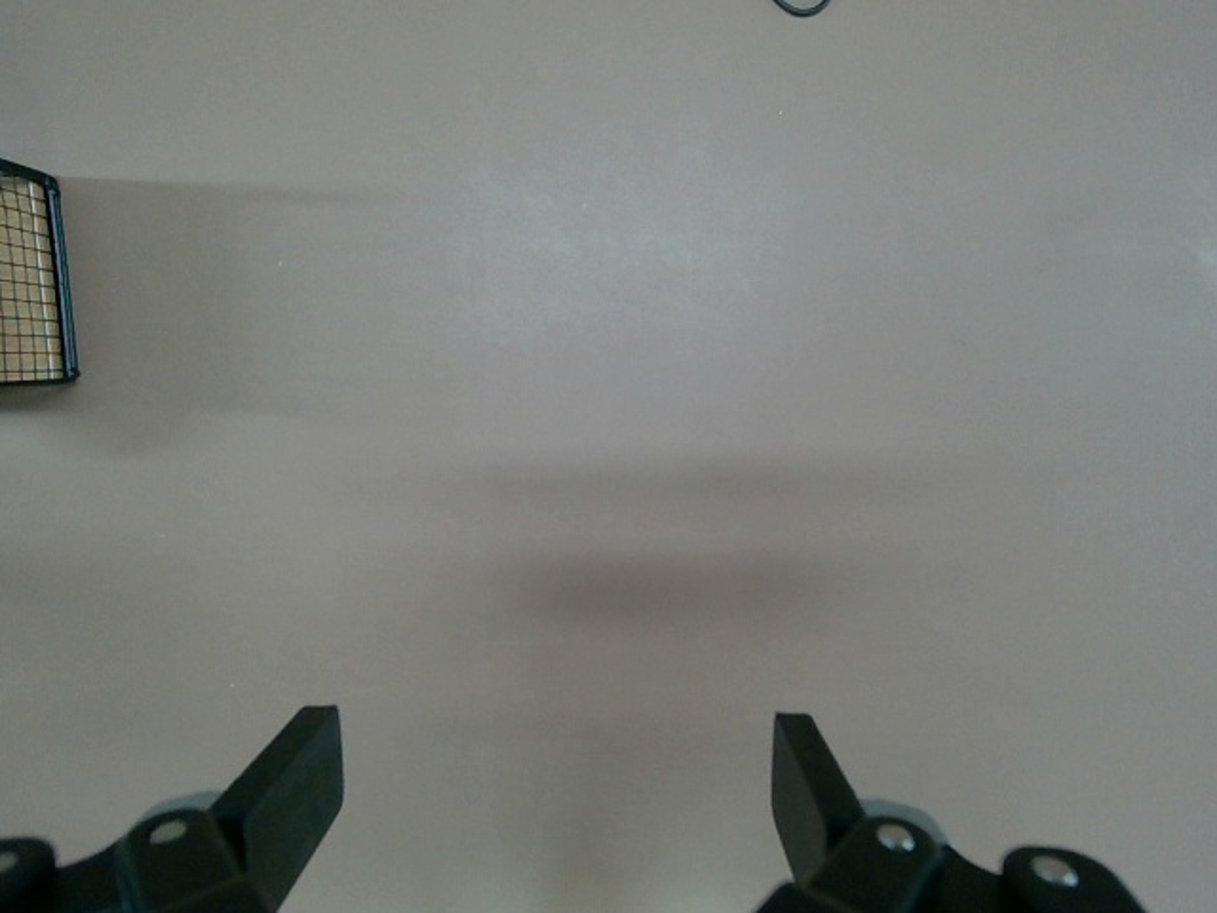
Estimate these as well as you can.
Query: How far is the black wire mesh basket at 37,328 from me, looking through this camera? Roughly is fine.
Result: approximately 22 inches
